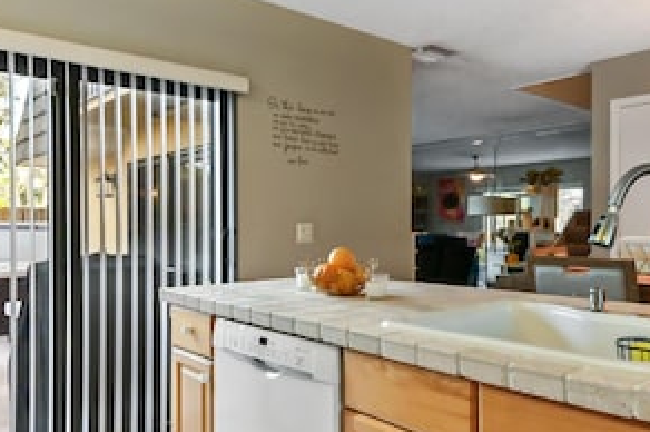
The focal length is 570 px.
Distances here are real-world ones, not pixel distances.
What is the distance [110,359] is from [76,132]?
1.07 meters

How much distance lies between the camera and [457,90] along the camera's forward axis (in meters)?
5.48

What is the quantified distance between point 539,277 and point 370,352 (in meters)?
1.83

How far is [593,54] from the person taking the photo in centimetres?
440

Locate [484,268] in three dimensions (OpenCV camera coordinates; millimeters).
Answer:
(2146, 737, 7740)

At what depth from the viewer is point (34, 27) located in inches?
101

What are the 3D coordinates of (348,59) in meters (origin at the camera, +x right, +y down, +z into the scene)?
(0.15, -1.01, 3.83)

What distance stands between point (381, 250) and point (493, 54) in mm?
1709

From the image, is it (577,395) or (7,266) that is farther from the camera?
(7,266)

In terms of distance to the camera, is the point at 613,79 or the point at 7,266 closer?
the point at 7,266

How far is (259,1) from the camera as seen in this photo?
3349mm

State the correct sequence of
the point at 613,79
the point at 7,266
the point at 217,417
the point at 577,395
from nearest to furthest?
the point at 577,395
the point at 217,417
the point at 7,266
the point at 613,79

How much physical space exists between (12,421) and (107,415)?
0.42 meters

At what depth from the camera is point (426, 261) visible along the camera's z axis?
6717mm

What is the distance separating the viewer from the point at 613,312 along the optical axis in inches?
58.8

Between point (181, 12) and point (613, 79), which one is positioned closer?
point (181, 12)

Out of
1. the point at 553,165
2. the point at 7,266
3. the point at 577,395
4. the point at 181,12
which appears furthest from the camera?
the point at 553,165

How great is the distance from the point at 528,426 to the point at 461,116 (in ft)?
20.0

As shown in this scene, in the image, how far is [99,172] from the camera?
2.69 metres

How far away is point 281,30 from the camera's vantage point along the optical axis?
3.47 meters

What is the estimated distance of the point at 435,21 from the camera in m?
3.67

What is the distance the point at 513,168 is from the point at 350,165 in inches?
309

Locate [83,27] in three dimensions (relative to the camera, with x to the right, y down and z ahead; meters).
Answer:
(-1.11, -0.85, 2.70)
